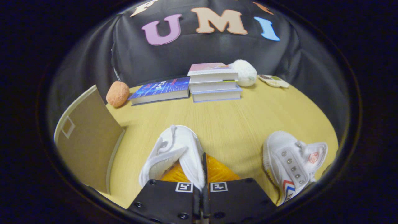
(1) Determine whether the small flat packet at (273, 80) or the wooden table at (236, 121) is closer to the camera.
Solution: the wooden table
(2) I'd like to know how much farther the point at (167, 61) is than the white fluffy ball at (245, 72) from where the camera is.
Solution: approximately 0.264 m
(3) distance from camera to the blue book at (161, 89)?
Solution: approximately 0.385 m
